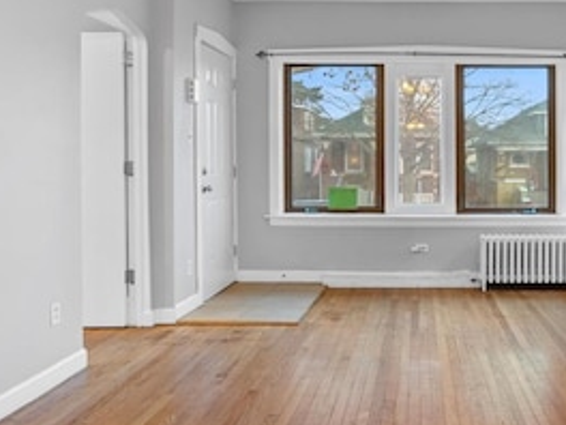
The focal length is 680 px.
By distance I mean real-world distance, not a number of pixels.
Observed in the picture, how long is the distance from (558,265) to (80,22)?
4.29 metres

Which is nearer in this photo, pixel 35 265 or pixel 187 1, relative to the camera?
pixel 35 265

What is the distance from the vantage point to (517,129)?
243 inches

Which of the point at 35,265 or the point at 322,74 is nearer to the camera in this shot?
the point at 35,265

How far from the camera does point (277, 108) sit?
6451 mm

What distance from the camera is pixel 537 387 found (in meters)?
3.42

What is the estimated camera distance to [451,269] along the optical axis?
6.25 meters

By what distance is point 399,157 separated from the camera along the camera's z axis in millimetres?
6327

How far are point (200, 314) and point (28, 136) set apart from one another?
2194 millimetres

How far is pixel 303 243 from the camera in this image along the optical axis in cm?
654

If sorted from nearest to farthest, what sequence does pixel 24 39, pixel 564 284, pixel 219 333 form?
pixel 24 39 < pixel 219 333 < pixel 564 284

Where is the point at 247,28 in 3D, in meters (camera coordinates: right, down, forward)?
(-0.31, -1.72, 6.48)

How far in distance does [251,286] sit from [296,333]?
5.46 feet

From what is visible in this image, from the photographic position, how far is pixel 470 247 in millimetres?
6201

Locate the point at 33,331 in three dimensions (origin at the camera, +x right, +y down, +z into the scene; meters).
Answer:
(-1.20, 0.58, 3.75)

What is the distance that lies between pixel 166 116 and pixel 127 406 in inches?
87.2

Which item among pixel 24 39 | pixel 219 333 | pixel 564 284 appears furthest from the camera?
pixel 564 284

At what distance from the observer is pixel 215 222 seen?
19.8 feet

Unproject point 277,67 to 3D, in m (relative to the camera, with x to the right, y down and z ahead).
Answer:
(-0.03, -1.36, 6.44)

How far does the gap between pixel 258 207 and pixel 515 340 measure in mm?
2958

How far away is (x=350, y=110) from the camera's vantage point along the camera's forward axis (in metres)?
6.46

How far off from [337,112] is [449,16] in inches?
54.9

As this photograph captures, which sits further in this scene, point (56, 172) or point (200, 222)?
point (200, 222)
